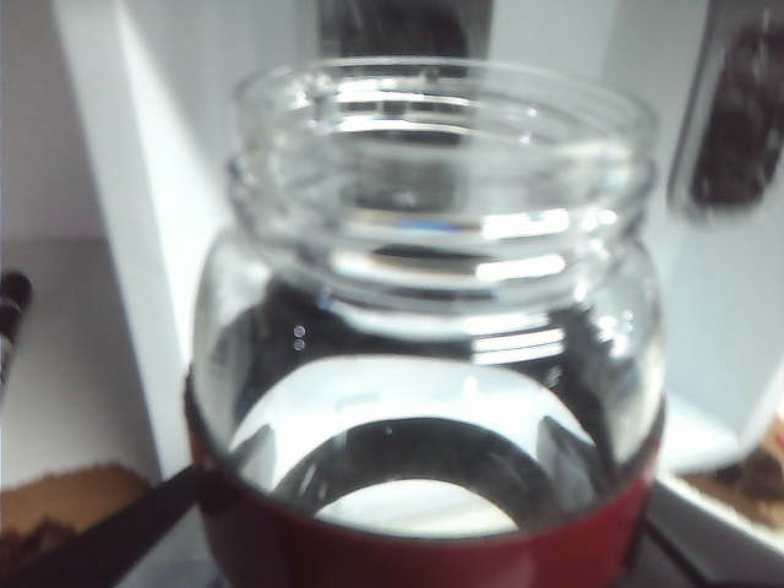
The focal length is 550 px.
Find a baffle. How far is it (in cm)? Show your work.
Location: (399, 28)
Opposite edges: (319, 28), (489, 28)
Size in the image = 489 - 319 = 170 px
Real size ≈ 4.0 cm
Depth = focal length × real size / size in the image = 550 × 4.0 / 170 = 12.9 cm
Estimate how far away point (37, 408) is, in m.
0.300
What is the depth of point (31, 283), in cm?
38.4
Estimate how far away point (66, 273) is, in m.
0.401
